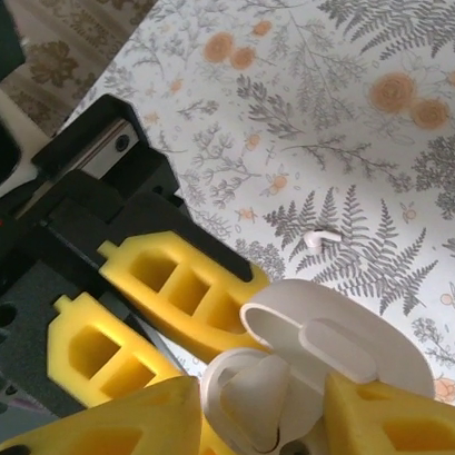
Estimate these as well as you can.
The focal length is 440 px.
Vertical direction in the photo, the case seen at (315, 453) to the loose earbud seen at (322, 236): up.
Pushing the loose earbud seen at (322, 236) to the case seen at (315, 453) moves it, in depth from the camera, closer
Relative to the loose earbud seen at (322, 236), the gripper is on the left.
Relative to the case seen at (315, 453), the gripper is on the left.
